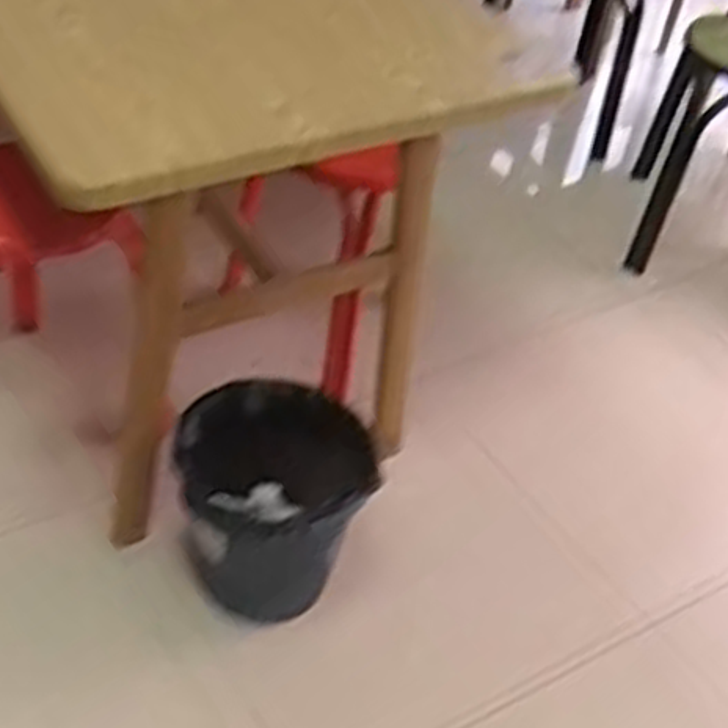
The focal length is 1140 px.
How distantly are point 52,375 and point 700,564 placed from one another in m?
1.024

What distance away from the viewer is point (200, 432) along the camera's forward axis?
1.504m

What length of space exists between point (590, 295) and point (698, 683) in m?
0.796

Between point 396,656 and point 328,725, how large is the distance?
0.457ft

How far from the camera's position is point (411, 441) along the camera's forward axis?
6.087 feet

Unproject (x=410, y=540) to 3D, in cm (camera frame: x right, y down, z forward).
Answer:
(6.6, 26.3, 171.2)

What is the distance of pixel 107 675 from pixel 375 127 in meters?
0.797

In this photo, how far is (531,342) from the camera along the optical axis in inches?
80.83

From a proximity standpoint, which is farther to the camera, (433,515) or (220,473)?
(433,515)

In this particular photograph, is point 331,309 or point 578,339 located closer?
point 331,309

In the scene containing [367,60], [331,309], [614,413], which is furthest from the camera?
[614,413]

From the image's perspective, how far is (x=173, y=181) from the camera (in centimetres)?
114.6

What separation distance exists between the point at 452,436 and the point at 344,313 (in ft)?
1.000

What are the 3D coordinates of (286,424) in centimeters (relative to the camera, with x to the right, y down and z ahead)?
(-10.8, 8.2, 154.1)

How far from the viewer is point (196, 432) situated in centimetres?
149.8

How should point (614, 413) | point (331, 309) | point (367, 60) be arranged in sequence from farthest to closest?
point (614, 413)
point (331, 309)
point (367, 60)

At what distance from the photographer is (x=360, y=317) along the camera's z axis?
173.2cm

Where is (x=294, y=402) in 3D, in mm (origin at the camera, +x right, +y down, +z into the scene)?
(-96, 52, 1531)

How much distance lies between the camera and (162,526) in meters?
1.620

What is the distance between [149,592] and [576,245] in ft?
4.873

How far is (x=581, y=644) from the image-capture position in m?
1.574

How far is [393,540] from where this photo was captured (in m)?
1.712
